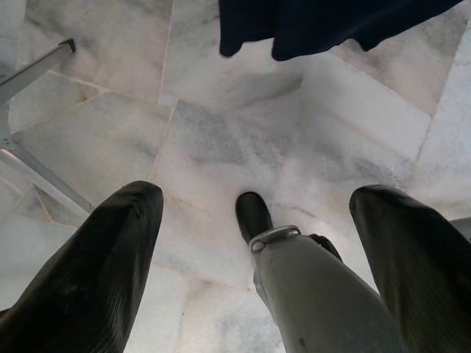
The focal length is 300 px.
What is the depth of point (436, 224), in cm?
7.0
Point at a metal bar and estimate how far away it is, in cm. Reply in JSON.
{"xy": [15, 156], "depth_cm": 38.1}
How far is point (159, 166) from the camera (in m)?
0.64
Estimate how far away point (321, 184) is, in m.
0.66
